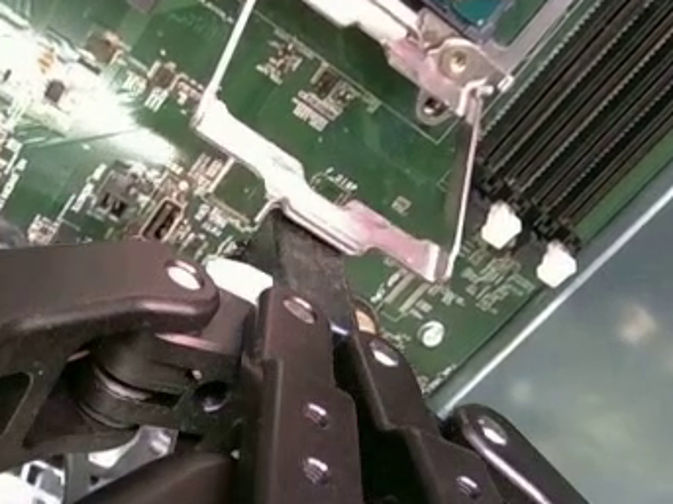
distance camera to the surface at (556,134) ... 8.3 inches
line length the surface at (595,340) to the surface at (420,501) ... 5.3 inches
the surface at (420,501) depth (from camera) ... 3.6 inches
